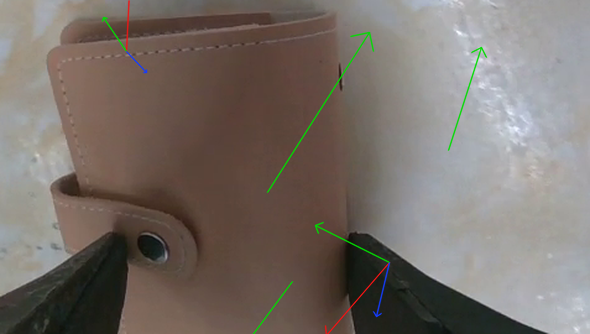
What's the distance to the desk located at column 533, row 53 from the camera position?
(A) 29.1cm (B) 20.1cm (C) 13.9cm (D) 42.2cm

(C) 13.9cm

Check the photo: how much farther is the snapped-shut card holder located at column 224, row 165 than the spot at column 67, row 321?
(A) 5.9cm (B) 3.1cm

(B) 3.1cm

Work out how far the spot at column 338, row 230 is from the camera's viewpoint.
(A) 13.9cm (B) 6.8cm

(A) 13.9cm

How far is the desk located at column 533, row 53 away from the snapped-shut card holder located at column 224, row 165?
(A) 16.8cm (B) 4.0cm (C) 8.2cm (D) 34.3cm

(C) 8.2cm

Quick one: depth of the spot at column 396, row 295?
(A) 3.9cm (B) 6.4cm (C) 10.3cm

(C) 10.3cm

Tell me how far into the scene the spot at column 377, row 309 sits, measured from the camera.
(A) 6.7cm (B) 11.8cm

(B) 11.8cm

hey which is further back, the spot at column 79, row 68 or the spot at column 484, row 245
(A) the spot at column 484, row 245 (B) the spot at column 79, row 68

(A) the spot at column 484, row 245

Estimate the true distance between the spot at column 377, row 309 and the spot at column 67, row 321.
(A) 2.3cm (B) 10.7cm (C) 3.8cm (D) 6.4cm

(D) 6.4cm

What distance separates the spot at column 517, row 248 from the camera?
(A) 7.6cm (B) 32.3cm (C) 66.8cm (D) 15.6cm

(D) 15.6cm

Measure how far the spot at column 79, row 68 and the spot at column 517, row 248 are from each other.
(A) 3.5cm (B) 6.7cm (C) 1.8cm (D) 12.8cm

(D) 12.8cm

